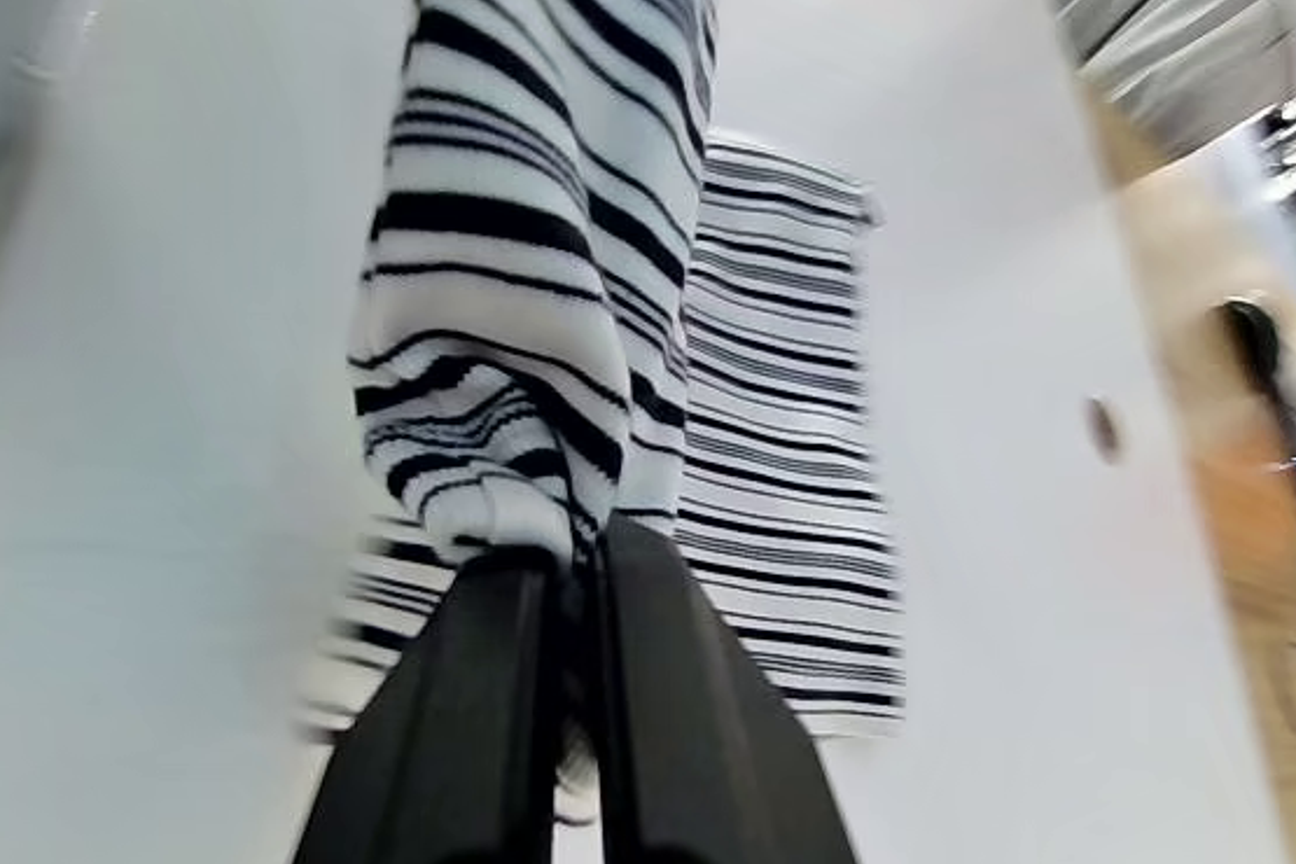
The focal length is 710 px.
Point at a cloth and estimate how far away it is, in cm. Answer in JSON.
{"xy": [535, 307], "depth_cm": 9.5}
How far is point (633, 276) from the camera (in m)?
0.114
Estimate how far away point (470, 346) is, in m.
0.096
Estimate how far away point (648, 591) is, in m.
0.076
